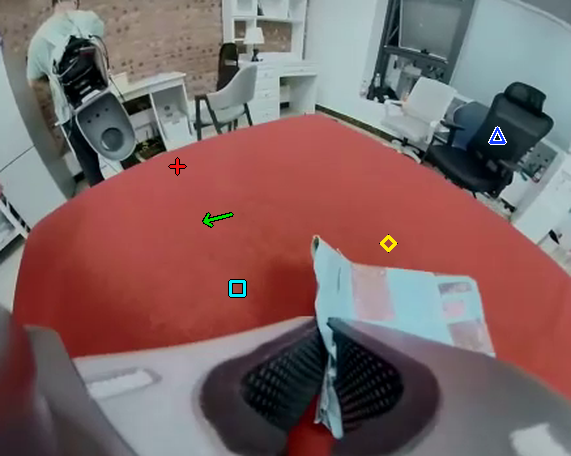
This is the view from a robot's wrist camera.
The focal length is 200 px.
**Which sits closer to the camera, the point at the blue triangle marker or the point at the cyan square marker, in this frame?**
the point at the cyan square marker

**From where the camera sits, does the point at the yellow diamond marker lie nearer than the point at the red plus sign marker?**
yes

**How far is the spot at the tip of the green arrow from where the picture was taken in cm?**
18.5 centimetres

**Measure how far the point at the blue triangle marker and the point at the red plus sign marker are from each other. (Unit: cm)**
183.7 centimetres

